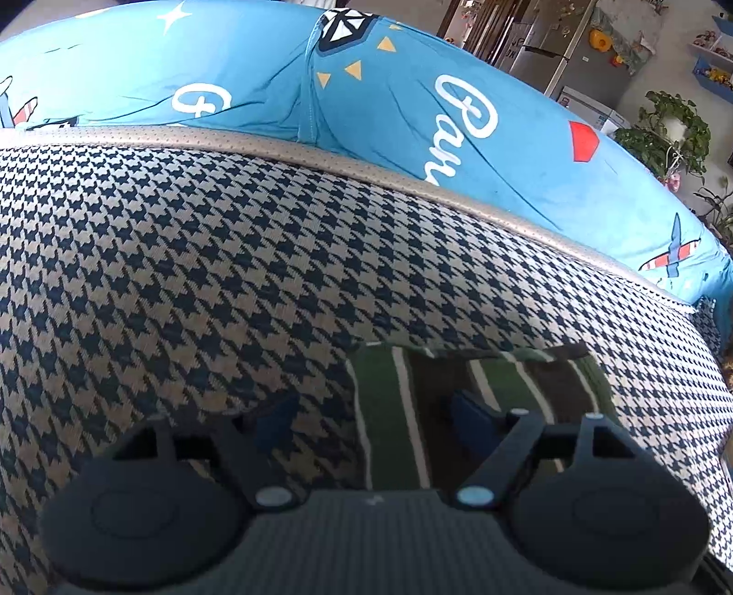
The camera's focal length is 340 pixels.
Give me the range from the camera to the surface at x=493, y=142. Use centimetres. Around 33.3 cm.
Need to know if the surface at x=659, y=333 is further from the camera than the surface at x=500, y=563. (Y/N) Y.
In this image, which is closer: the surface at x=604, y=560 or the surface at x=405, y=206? The surface at x=604, y=560 is the nearer one.
